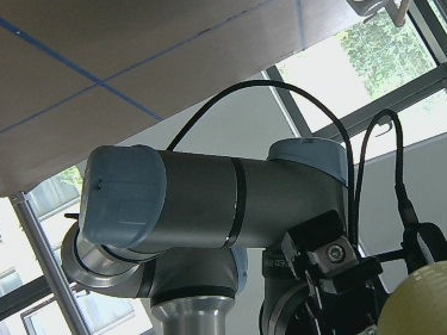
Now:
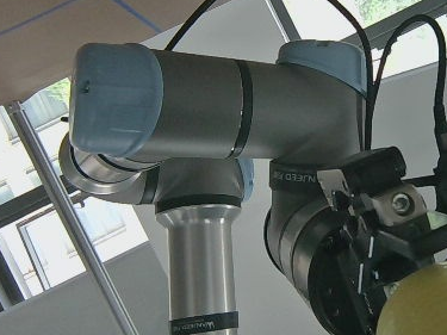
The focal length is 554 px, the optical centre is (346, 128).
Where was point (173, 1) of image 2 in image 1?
[172, 91]
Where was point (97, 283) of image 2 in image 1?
out of view
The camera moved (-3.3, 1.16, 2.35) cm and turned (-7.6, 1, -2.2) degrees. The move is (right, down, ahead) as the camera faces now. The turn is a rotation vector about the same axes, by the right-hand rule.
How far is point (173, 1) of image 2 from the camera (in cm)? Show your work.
Same point in image 1: (172, 91)
Lens distortion: small
With the camera's turn undone = (172, 91) rotated by (7.6, -1, 2.2) degrees = (161, 9)
Shift in x = 161 - 173 = -12 px
Pixels from centre = 161 - 346 = -185 px
Depth = (focal length × move right - pixels from centre × move ahead) / shift = (554 × (-3.3) - (-185) × 2.35) / (-12) = (-1828.2 - (-434.75)) / (-12) = -1393.45 / (-12) = 116.1 cm
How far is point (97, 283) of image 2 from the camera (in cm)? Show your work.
Same point in image 1: out of view, so can't triangulate
Depth by eye ≈ 128.4 cm
